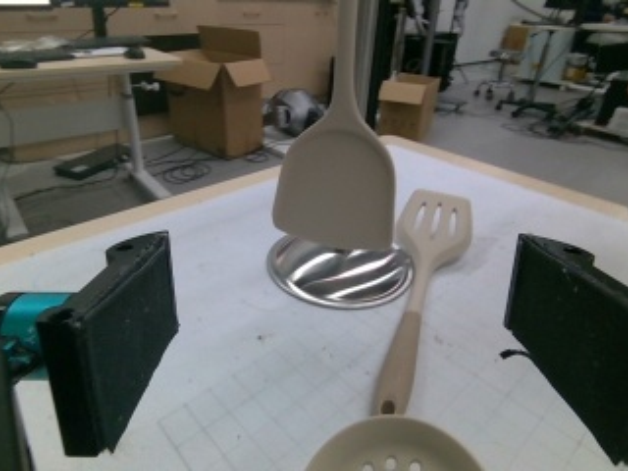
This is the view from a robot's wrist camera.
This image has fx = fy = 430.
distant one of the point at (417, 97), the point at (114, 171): The point at (417, 97)
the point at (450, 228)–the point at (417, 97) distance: 7.8 feet
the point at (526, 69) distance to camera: 13.3 feet
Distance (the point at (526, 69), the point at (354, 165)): 14.7 feet
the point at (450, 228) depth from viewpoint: 1.5 feet
